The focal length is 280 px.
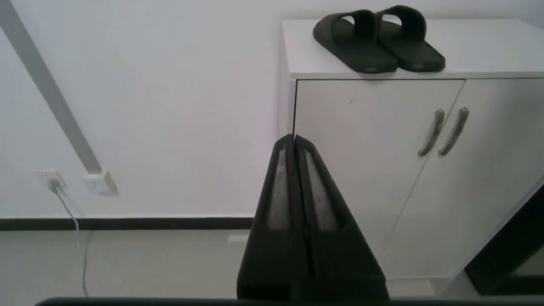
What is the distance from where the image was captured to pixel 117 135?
2.390 feet

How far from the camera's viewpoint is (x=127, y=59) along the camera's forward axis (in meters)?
0.609

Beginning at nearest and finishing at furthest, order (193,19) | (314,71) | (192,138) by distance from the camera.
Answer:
(314,71), (193,19), (192,138)

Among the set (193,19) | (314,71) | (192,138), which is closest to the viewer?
(314,71)

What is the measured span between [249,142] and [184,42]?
0.964ft

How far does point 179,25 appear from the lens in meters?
0.571

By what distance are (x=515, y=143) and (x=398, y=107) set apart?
243 mm

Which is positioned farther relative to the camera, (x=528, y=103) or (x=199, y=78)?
(x=199, y=78)

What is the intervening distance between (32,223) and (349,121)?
1.107 meters

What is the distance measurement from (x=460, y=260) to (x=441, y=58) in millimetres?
588

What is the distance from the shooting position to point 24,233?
37.41 inches

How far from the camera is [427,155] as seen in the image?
46.4cm

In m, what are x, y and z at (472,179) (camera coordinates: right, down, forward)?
(0.380, 0.044, 0.509)

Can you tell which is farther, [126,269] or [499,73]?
[126,269]

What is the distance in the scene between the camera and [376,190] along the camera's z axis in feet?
1.698

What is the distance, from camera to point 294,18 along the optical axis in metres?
0.573

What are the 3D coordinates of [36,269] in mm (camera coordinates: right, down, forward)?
(-749, 362, 873)

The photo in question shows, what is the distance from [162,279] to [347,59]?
84.3 centimetres

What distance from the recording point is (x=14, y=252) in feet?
2.979

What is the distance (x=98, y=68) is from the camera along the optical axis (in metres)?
0.619

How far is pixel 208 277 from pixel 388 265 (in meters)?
0.540

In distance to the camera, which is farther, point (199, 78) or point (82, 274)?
point (82, 274)

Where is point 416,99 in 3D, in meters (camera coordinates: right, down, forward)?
(0.212, -0.082, 0.394)
